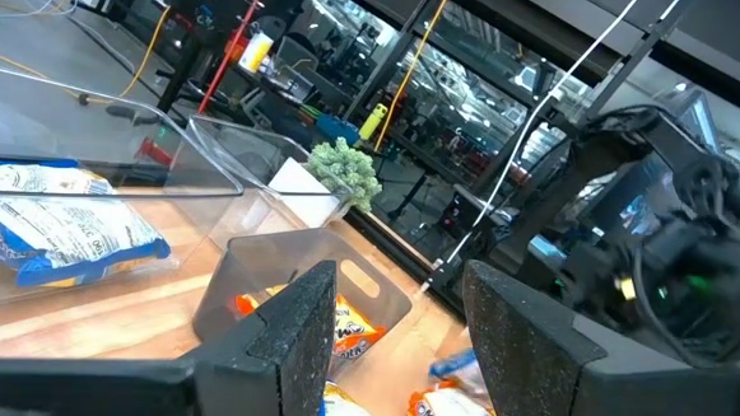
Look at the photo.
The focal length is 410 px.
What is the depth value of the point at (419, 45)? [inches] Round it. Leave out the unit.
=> 136
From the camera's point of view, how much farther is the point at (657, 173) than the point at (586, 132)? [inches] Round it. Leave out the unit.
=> 14
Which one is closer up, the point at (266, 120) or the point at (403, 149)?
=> point at (266, 120)
